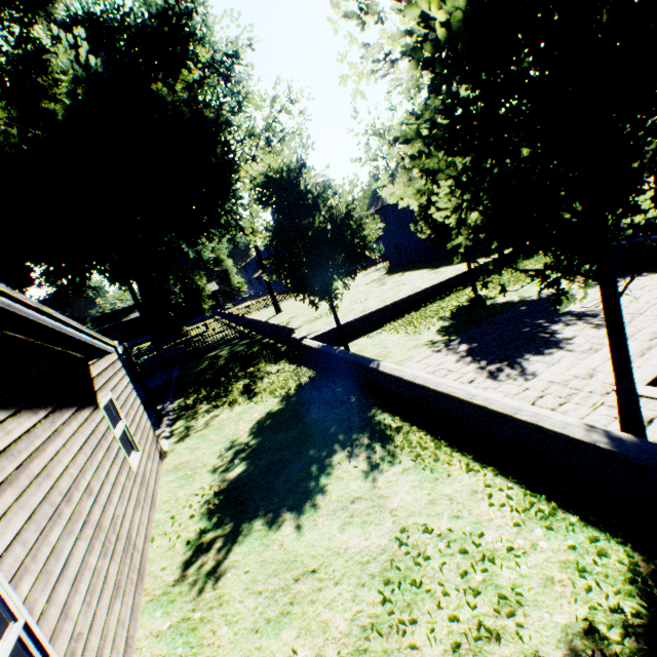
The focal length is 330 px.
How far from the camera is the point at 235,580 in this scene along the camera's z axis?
4637mm

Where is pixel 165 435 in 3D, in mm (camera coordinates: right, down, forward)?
(-5321, 3508, 10742)

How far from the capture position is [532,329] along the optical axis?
943cm

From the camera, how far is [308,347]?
523 inches

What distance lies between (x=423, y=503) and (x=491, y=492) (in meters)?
0.96

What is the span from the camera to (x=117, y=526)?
5.04m

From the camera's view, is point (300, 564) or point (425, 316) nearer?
point (300, 564)

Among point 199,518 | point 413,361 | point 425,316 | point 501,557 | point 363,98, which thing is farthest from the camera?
point 425,316

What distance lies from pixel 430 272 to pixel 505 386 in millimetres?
19993

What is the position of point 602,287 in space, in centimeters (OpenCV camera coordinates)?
(347, -51, 417)

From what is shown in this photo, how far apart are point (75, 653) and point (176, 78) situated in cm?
3493

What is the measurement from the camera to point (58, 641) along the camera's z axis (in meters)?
3.04

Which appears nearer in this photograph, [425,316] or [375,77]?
[375,77]

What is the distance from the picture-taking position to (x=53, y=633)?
9.95 ft

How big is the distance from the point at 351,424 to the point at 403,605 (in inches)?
163

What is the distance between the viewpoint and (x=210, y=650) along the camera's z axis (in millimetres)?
3836

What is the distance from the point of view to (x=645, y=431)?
450 cm

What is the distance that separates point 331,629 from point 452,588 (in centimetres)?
141

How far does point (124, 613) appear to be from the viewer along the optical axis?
4262 millimetres

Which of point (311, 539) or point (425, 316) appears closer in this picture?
point (311, 539)

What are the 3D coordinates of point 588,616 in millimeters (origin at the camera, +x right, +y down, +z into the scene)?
(2394, 2649, 3021)

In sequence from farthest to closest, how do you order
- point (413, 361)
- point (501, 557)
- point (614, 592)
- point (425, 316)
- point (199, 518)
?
point (425, 316) > point (413, 361) > point (199, 518) > point (501, 557) > point (614, 592)

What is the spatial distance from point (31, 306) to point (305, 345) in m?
10.1
